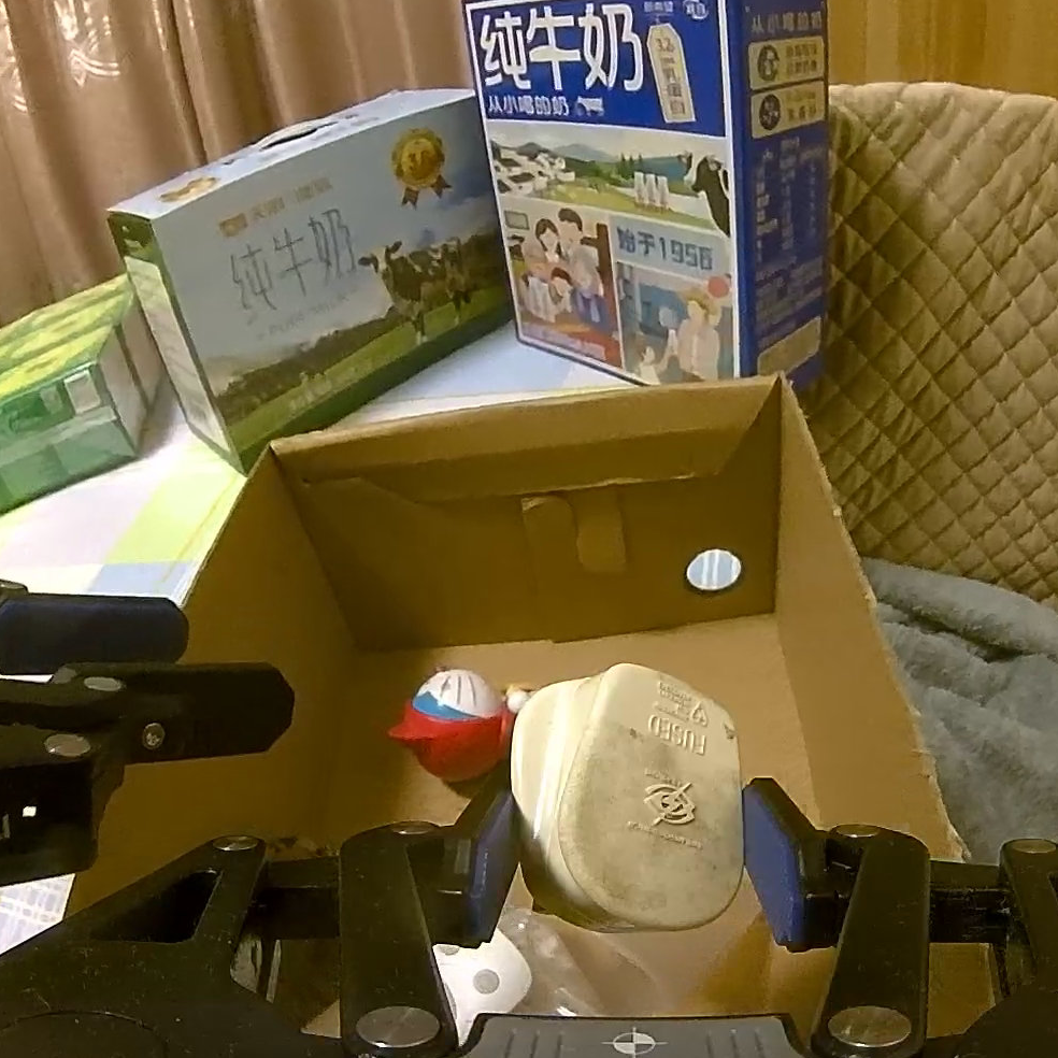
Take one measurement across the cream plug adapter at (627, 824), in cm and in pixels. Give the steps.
Physical size ≈ 4.5 cm
Endpoints: (624, 663), (630, 931)
Apparent size = √((630 - 624)² + (931 - 663)²) = 268 px
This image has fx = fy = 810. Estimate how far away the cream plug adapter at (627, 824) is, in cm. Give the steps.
Depth = focal length × physical size / apparent size = 810 × 4.5 / 268 = 13.6 cm
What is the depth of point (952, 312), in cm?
53.2
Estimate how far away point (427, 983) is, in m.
0.06
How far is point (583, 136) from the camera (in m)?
0.44
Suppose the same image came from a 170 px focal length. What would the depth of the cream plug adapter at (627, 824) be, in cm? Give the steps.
Depth = focal length × physical size / apparent size = 170 × 4.5 / 268 = 2.9 cm
